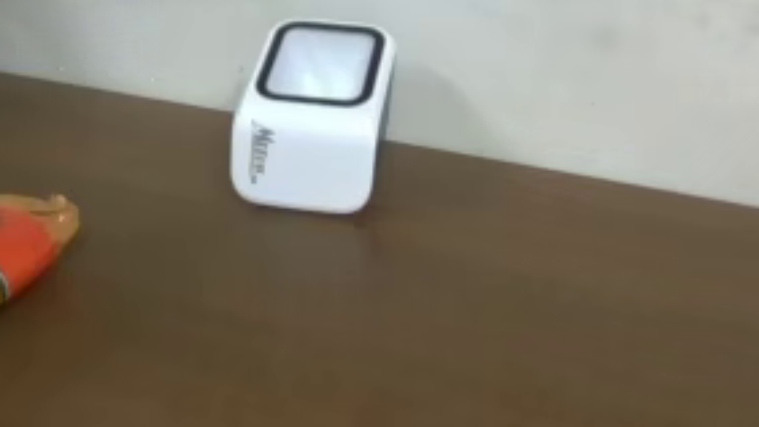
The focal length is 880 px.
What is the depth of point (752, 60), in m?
0.549
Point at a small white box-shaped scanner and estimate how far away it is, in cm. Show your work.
Location: (311, 112)
Edges: (241, 101), (382, 127)
Size in the image = √((382 - 241)² + (127 - 101)²) = 143 px
Real size ≈ 9.0 cm
Depth = focal length · real size / size in the image = 880 · 9.0 / 143 = 55.4 cm
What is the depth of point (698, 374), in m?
0.419
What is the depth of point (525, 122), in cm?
62.2
